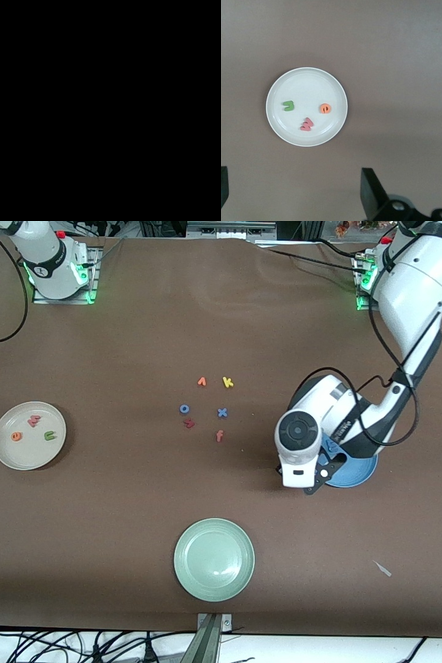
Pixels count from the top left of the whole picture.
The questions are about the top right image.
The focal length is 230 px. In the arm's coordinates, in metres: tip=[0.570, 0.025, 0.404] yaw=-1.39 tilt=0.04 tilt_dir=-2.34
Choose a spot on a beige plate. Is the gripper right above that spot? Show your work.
Beige plate: pixel (306, 80)
Going straight down, the gripper lands at: (301, 90)
Gap right in the image ≈ 0.013 m
Gap up in the image ≈ 0.025 m
Image right, in the arm's axes = (cos(yaw), sin(yaw)) = (cos(-1.39), sin(-1.39)) = (0.180, -0.984)
Image up, in the arm's axes = (-sin(yaw), cos(yaw)) = (0.984, 0.180)
Move = gap right × image right + gap up × image up = 0.013 × (0.180, -0.984) + 0.025 × (0.984, 0.180) = (0.027, -0.008) m
Target = tip + move = (0.570, 0.025) + (0.027, -0.008) = (0.597, 0.017) m
Length of the move = √(0.027² + (-0.008)²) = 0.028 m
Lined up (within 0.02 m)? 0.028 ≥ 0.02, so no
